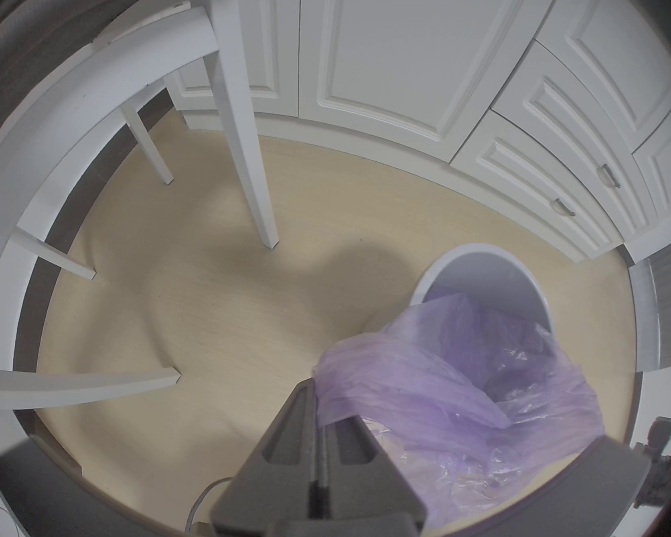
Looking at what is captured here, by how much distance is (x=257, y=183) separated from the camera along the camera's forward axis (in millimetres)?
251

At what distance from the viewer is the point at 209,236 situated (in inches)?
16.03

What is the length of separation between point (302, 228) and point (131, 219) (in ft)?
1.537

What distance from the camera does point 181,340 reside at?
324 millimetres

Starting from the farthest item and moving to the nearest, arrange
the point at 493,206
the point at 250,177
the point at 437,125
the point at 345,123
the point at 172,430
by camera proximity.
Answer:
the point at 493,206 → the point at 345,123 → the point at 437,125 → the point at 172,430 → the point at 250,177

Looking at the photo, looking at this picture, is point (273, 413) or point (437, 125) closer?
point (273, 413)

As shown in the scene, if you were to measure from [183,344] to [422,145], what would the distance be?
0.692m

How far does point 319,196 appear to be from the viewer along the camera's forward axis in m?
0.483

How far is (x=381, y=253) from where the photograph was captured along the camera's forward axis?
17.84 inches

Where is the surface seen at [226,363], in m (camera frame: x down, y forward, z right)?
(0.175, 0.327, -0.198)

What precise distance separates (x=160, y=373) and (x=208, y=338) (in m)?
0.110

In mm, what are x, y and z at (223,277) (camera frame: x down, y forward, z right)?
(16, 382, -225)

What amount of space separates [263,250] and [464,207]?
0.566m

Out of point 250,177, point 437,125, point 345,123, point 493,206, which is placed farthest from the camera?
point 493,206

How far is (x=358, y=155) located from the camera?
54.9 centimetres

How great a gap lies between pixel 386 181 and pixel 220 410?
0.646 metres

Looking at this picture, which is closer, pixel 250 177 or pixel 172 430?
pixel 250 177

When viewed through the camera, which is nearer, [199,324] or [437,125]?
[199,324]

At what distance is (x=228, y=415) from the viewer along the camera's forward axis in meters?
0.294

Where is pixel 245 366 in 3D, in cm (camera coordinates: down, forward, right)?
(17.7, 33.2, -16.1)

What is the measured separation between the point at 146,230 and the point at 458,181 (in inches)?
33.02

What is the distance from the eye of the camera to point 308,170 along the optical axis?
0.508 meters

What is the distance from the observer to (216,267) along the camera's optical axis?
0.386 meters
